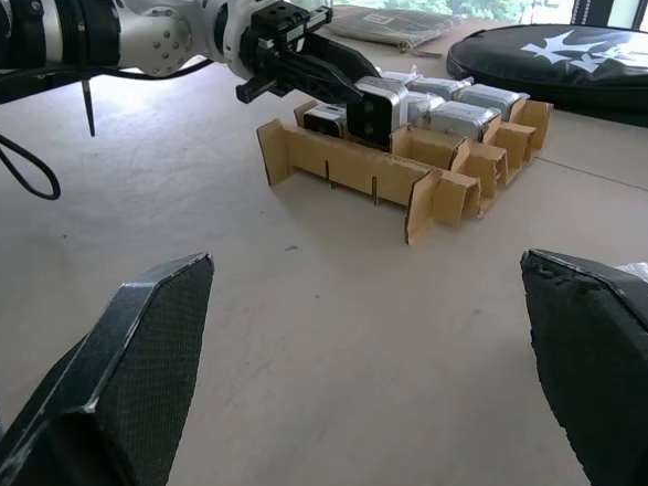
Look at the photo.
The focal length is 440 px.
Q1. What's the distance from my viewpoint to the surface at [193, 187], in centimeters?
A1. Approx. 37.6cm

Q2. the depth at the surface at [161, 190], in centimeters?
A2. Approx. 37.7cm

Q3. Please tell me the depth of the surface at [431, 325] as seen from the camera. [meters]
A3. Approx. 0.231m

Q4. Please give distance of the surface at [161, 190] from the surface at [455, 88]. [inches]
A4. Approx. 10.4in

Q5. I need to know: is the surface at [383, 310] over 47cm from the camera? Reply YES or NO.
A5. NO

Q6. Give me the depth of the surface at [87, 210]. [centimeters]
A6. Approx. 36.3cm

